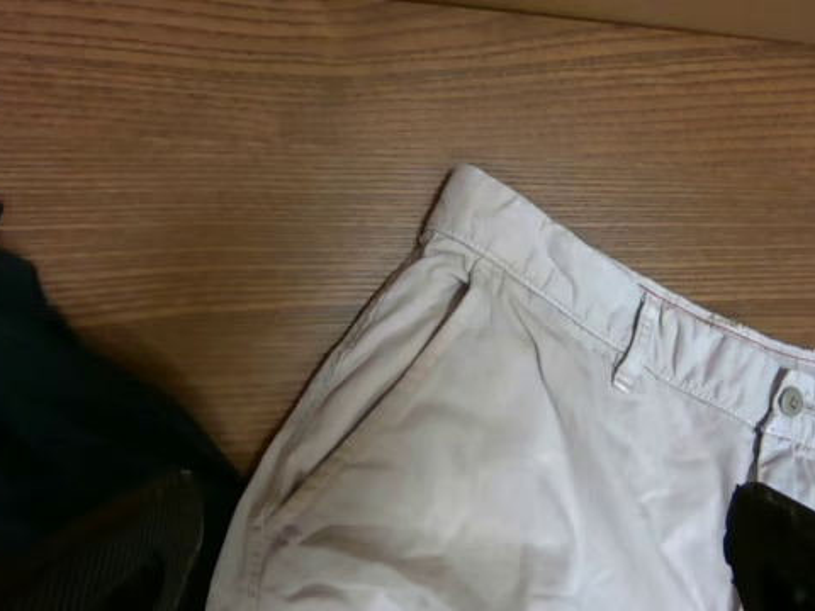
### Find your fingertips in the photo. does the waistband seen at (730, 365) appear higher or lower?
Higher.

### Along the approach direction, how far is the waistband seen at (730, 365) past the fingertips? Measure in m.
0.204

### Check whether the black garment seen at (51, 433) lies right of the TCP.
No.

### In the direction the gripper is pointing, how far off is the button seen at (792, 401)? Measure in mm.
199

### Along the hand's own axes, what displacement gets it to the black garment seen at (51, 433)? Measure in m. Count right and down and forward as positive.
-0.180, 0.081, 0.118

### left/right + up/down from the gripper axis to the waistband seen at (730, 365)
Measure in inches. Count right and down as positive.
6.1, 3.9

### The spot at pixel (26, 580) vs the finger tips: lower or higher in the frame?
Lower.

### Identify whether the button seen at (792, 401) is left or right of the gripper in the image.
right

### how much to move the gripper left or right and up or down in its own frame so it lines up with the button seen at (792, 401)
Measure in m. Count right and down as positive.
0.194, 0.122

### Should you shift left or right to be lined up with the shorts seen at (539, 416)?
right

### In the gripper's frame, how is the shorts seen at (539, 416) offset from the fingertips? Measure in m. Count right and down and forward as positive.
0.039, 0.111, 0.171

